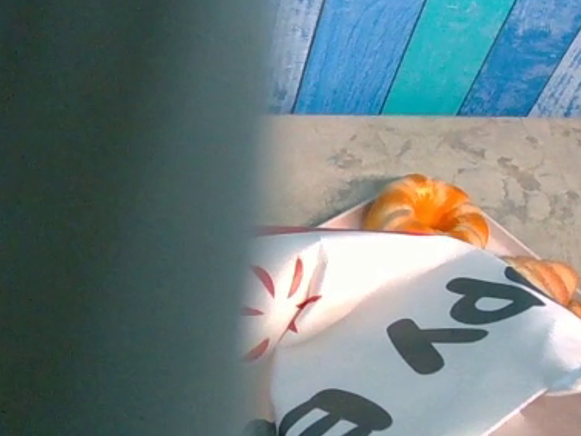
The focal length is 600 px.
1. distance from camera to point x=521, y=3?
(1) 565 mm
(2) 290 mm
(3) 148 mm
(1)
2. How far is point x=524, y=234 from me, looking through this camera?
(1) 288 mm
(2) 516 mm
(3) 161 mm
(2)
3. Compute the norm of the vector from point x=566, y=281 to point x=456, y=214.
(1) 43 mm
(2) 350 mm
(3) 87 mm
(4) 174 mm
(3)
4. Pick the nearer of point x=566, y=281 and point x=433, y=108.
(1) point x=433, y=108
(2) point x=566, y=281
(2)
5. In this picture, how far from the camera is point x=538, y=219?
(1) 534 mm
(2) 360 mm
(1)
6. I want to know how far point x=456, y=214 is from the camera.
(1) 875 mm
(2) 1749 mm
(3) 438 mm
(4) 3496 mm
(3)
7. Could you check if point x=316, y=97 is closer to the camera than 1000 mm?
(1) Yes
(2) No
(1)
